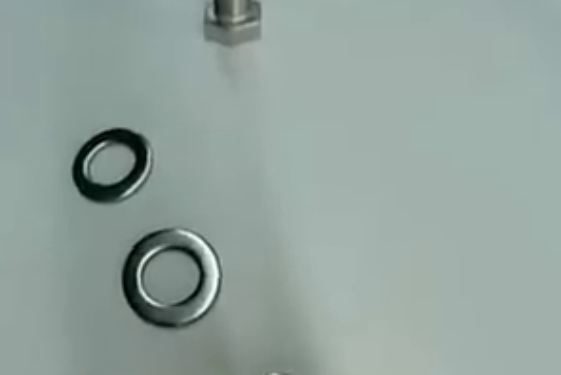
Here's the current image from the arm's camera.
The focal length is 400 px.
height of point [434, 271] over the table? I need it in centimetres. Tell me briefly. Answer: Point [434, 271] is 0.0 centimetres above the table.
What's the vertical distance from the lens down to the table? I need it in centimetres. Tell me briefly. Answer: The camera is 14.2 centimetres above the table.
